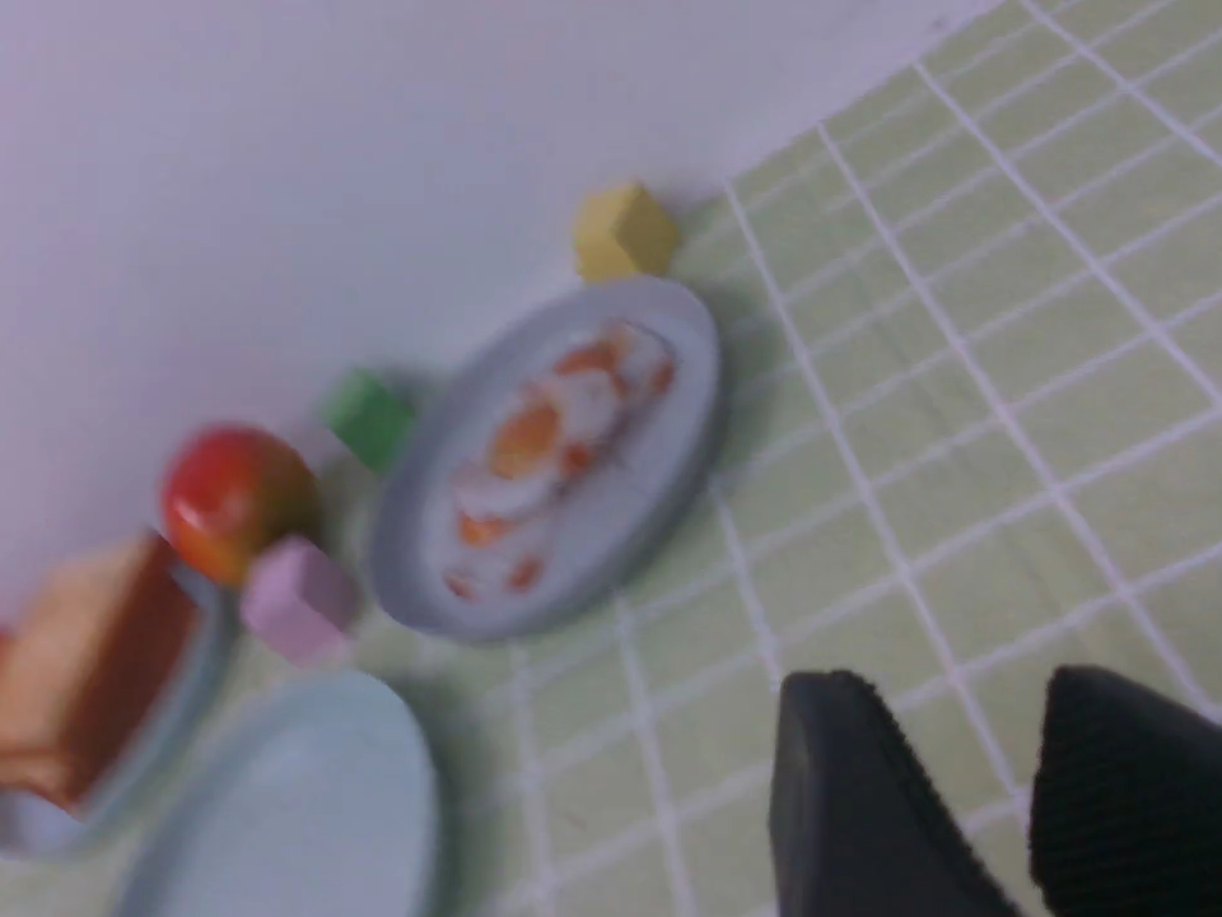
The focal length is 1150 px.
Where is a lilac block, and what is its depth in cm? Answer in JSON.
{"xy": [297, 609], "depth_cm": 51.6}
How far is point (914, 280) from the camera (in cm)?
42.4
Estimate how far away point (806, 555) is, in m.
0.375
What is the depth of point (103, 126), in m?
0.542
